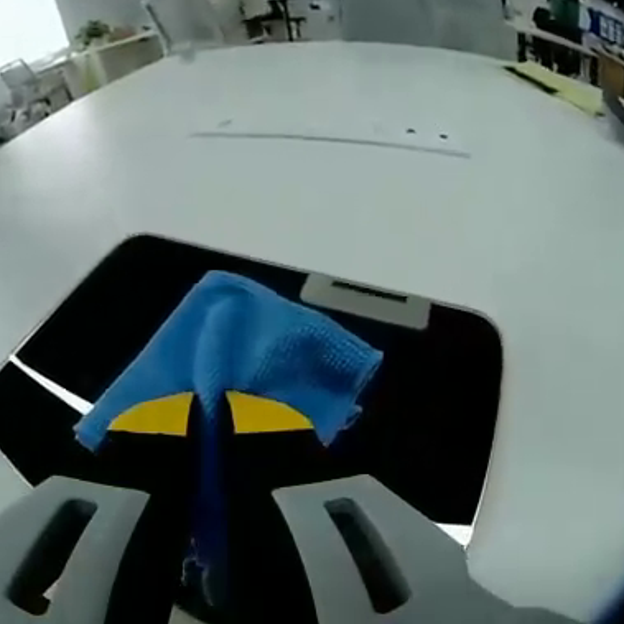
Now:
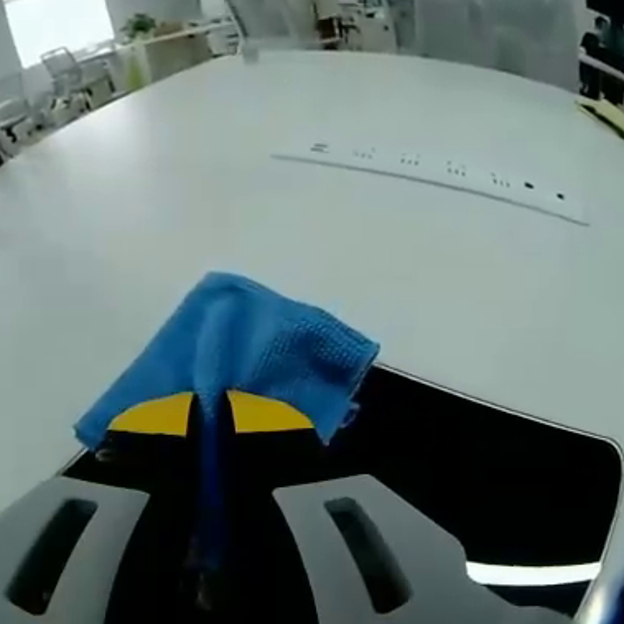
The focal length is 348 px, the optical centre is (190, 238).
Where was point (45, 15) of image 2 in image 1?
[1, 28]
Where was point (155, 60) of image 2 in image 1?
[109, 65]
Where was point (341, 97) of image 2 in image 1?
[258, 83]
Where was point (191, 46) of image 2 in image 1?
[144, 50]
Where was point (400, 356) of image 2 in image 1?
[260, 251]
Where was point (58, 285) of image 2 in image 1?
[20, 243]
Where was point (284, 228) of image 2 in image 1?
[186, 182]
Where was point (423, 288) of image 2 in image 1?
[287, 209]
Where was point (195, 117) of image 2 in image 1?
[132, 113]
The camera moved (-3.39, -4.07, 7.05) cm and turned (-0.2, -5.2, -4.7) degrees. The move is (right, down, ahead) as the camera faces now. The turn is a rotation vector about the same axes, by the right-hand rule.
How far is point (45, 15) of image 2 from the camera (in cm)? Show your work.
Same point in image 1: (1, 28)
Lens distortion: too large to triangulate
Depth ≈ 371.3 cm
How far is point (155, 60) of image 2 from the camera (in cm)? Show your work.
Same point in image 1: (109, 65)
Lens distortion: too large to triangulate
Depth ≈ 327.7 cm
